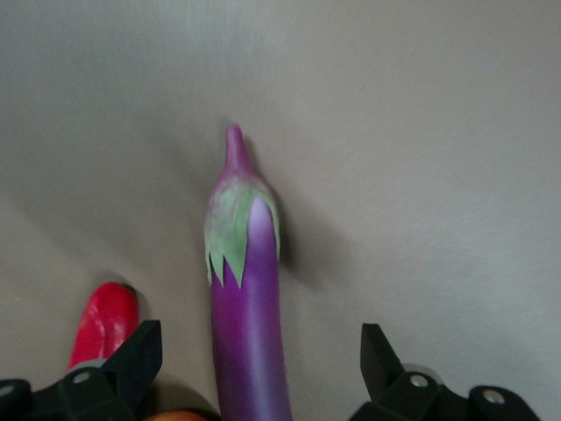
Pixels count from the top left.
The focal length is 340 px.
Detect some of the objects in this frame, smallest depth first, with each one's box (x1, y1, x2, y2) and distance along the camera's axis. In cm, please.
1. purple eggplant: [205, 125, 292, 421], 15.6 cm
2. red chili pepper: [67, 282, 139, 370], 18.8 cm

